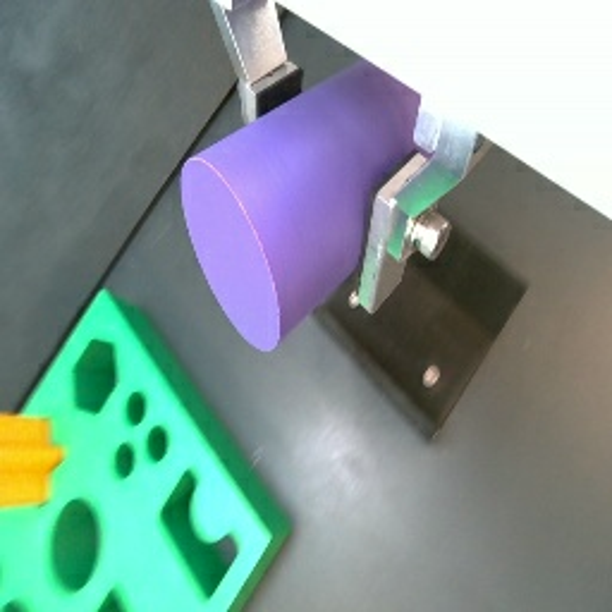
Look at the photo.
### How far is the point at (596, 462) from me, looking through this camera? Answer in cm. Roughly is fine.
25 cm

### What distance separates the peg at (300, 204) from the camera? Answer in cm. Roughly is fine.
11 cm

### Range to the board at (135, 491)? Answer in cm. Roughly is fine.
29 cm

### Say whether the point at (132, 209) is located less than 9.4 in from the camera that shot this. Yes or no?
no

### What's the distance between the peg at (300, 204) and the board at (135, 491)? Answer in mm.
257 mm

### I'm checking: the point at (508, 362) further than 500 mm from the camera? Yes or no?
no

